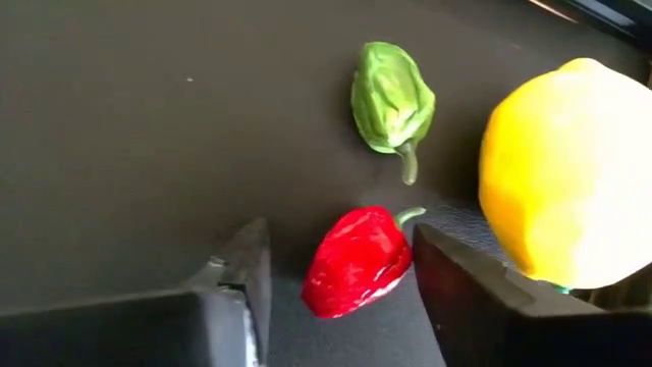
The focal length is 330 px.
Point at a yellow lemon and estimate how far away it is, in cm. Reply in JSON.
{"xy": [560, 173], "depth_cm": 9.2}
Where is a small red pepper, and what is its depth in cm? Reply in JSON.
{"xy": [351, 264], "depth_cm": 9.2}
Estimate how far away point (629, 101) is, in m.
0.093
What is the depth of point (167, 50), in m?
0.112
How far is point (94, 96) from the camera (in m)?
0.107
